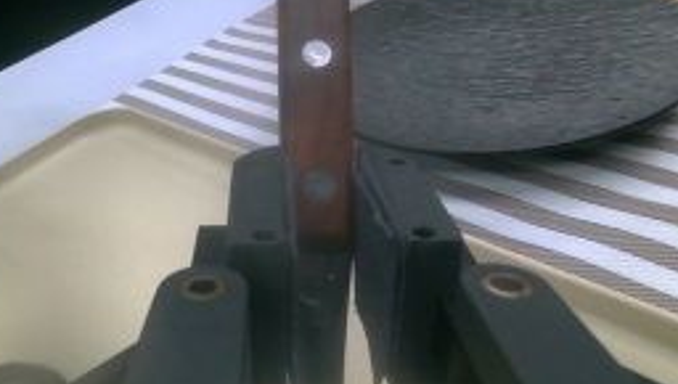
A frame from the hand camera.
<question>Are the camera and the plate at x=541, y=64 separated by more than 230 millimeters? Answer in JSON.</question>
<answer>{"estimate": true}</answer>
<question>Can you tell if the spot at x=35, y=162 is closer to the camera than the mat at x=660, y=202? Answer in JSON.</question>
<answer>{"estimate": false}</answer>
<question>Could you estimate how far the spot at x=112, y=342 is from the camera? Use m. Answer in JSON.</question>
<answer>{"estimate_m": 0.221}</answer>
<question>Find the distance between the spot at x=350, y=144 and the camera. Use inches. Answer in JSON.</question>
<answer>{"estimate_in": 3.5}</answer>
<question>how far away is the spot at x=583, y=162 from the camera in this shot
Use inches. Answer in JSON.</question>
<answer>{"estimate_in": 10.5}</answer>
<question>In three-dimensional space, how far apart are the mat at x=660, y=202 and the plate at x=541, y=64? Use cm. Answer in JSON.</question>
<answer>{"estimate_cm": 11.0}</answer>
